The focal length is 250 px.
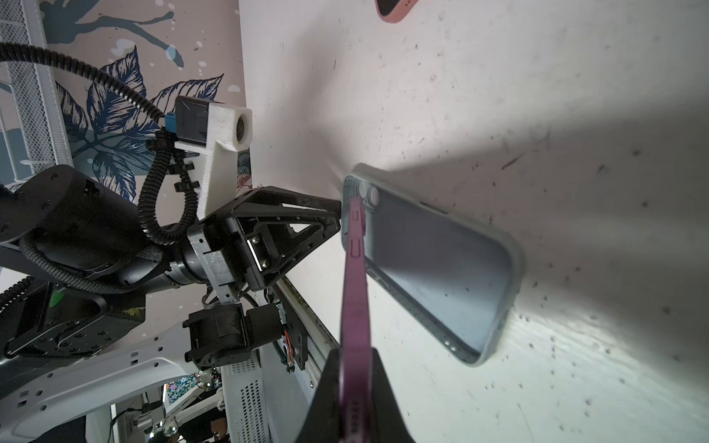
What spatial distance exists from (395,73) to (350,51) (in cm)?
6.4

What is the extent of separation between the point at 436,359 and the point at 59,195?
0.862 ft

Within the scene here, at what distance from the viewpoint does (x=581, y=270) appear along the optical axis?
0.322 ft

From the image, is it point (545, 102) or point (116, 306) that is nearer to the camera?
point (545, 102)

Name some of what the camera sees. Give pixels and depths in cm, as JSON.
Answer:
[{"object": "phone case", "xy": [432, 268], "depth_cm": 15.6}]

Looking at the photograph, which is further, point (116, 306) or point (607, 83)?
point (116, 306)

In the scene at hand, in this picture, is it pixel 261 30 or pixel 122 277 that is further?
pixel 261 30

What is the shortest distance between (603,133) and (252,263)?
214mm

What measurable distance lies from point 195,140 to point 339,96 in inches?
4.99

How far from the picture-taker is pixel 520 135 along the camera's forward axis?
0.11 m

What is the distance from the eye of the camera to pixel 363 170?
0.21m

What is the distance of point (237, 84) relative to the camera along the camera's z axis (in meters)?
0.63

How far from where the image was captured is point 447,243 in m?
0.14

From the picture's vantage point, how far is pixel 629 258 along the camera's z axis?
0.09 meters

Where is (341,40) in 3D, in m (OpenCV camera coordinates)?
(-0.010, -0.147, 0.220)

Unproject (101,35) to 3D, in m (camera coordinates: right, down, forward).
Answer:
(-0.499, -0.338, 0.491)

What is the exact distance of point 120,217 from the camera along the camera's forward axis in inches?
7.31

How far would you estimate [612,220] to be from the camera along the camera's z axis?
89mm
